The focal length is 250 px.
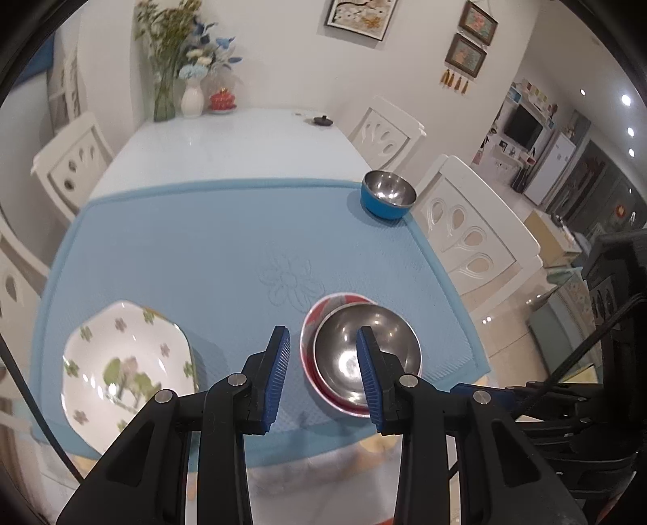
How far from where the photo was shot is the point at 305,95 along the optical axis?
0.855 metres

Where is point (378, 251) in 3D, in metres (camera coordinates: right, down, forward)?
(0.103, -0.032, 0.433)

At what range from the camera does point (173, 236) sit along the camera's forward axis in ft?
1.163

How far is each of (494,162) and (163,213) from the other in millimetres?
4164

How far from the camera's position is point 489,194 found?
1.384 ft

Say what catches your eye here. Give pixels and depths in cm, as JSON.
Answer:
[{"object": "white chair", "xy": [473, 234], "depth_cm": 47.1}]

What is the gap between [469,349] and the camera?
0.340m

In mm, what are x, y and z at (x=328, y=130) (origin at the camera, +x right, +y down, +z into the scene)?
(27, -503, 795)

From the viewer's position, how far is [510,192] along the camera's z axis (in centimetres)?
325.4

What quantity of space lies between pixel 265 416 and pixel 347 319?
0.664 ft

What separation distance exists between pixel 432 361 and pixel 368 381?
287 millimetres

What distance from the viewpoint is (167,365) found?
0.221 meters

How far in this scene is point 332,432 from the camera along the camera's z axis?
240 mm

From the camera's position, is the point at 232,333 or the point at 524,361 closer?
the point at 232,333

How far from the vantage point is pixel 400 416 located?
64mm

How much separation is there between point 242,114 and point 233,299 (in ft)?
2.591

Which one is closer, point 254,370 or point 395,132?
point 254,370

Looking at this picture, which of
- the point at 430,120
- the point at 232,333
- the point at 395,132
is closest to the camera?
the point at 232,333
